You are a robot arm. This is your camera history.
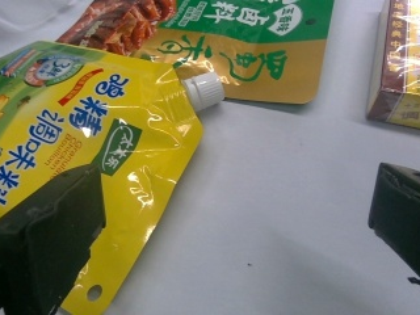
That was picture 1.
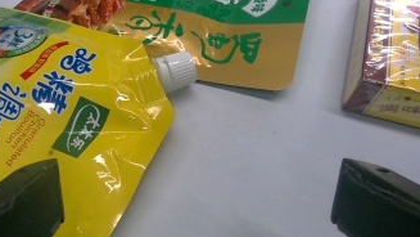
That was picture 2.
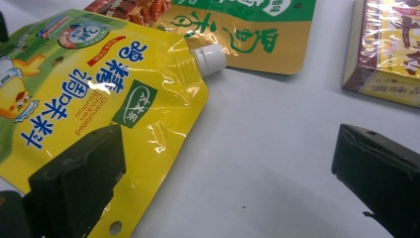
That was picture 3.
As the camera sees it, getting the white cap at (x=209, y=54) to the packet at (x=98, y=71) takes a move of 79 mm left, 13 mm down and 5 mm back.
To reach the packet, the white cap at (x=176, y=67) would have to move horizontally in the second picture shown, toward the left.
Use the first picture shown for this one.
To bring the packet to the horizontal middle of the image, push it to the right.
